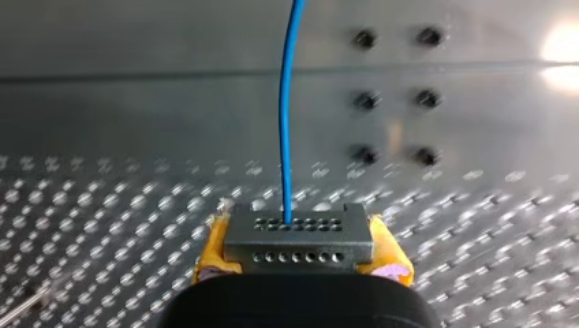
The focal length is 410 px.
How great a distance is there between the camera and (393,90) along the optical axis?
0.210 metres

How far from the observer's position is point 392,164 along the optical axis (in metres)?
0.223

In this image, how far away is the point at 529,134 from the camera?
20.3cm

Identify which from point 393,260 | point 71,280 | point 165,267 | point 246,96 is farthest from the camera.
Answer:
point 71,280

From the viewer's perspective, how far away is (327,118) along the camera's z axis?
223 mm

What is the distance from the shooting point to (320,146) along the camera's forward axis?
0.229m

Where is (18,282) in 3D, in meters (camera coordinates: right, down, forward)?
(-0.210, 0.082, 0.317)

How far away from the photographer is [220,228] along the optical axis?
0.412 ft

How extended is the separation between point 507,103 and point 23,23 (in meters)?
0.274

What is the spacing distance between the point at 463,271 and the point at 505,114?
0.090 metres

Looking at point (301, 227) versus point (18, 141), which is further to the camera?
point (18, 141)

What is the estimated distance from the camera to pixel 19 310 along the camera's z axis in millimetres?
293

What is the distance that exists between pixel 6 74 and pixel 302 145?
0.195 m

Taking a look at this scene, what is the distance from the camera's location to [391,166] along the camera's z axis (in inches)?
8.78

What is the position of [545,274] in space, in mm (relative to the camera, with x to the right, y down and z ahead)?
(137, 53, 223)

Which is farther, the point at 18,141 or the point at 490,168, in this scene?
the point at 18,141

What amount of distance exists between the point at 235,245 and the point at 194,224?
6.23 inches

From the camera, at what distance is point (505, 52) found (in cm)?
19.4

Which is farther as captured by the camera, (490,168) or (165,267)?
(165,267)

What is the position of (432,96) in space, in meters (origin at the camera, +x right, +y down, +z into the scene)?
(0.071, -0.040, 0.207)

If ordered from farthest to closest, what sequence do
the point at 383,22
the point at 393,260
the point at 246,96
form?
1. the point at 246,96
2. the point at 383,22
3. the point at 393,260

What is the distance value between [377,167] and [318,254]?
122 mm

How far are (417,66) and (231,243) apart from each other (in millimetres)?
141
